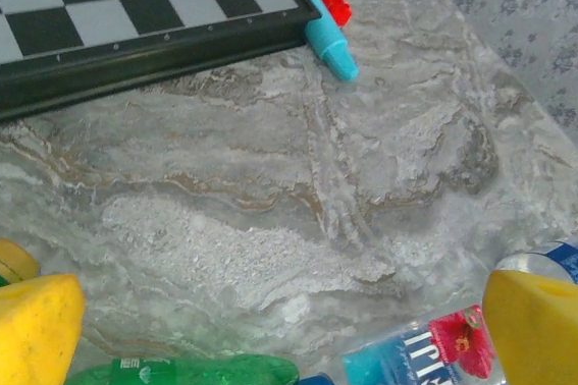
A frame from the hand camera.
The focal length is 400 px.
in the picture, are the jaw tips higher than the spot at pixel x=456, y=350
Yes.
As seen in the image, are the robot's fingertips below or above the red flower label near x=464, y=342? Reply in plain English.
In the image, the robot's fingertips are above the red flower label near x=464, y=342.
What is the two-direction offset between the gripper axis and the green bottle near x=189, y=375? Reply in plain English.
You'd move 0.044 m to the left and 0.113 m down.
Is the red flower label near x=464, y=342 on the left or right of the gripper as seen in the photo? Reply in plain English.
Going by the photo, right.
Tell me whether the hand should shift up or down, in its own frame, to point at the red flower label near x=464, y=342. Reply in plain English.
Move the gripper down.
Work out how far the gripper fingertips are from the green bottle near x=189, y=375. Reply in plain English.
It measures 0.134 m.
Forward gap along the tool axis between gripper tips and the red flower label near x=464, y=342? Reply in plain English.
Something like 0.106 m.
